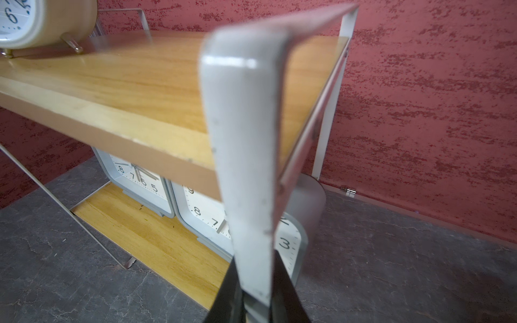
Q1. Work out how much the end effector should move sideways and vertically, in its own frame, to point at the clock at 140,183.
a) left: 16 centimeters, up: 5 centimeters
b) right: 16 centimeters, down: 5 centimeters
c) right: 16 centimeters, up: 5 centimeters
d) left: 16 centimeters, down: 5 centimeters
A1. d) left: 16 centimeters, down: 5 centimeters

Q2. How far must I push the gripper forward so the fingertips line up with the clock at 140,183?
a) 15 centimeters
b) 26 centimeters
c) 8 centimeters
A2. a) 15 centimeters

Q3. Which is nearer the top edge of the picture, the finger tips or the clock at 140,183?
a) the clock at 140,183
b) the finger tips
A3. a) the clock at 140,183

